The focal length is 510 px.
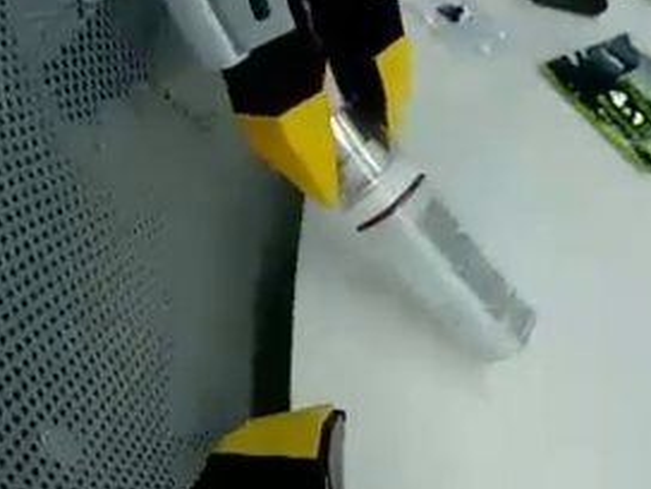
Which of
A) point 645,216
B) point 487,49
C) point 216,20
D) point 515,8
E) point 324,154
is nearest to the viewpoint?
point 216,20

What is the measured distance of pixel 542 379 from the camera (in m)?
0.209

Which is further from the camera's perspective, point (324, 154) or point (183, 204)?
point (183, 204)

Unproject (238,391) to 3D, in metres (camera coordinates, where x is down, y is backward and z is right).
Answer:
(0.060, -0.203, -0.039)

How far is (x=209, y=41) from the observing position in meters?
0.132

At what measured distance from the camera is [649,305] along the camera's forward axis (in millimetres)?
235

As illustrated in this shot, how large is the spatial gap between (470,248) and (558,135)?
15.3cm

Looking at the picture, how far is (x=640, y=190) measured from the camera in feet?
0.914

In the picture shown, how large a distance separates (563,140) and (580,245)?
8.0cm

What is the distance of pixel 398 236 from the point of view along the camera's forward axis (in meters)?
0.183

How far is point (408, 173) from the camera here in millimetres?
181

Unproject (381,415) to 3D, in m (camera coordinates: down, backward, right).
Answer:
(0.068, -0.195, 0.019)

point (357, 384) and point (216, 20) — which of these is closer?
point (216, 20)

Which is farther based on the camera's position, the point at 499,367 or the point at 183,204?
the point at 183,204

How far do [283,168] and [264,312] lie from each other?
0.077 m

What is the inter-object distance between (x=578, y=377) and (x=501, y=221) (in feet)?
0.294

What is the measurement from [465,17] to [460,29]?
18mm

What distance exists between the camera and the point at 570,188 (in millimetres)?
270

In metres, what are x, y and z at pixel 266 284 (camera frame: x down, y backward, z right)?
(0.018, -0.230, -0.027)

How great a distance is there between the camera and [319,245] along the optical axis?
230 mm

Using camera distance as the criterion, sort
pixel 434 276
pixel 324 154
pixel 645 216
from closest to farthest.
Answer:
1. pixel 324 154
2. pixel 434 276
3. pixel 645 216

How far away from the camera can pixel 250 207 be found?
0.246 m
